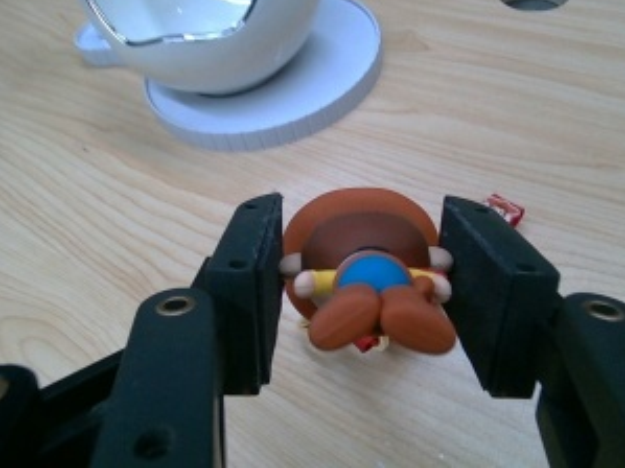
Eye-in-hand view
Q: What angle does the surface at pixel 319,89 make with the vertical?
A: around 89 degrees
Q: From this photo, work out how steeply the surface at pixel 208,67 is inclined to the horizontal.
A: around 80 degrees
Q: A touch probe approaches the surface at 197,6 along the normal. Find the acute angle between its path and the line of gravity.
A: around 28 degrees
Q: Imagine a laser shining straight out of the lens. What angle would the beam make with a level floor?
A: around 55 degrees
